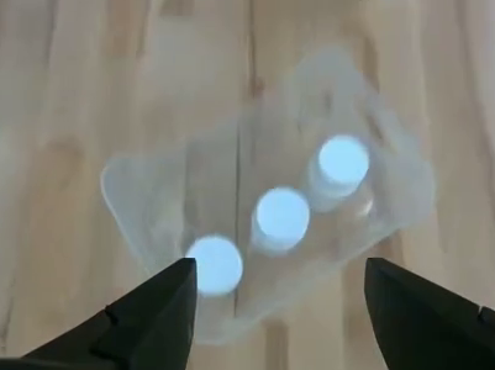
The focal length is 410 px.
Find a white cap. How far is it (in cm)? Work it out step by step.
Location: (214, 252)
Edges: (206, 236), (226, 293)
Size in pixels = sqrt((226 - 206)^2 + (293 - 236)^2) = 60 px
Physical size ≈ 3.8 cm
Distance = focal length * physical size / size in pixels = 410 * 3.8 / 60 = 26.0 cm
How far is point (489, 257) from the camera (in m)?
0.344
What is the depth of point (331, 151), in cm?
28.4
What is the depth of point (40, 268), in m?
0.326
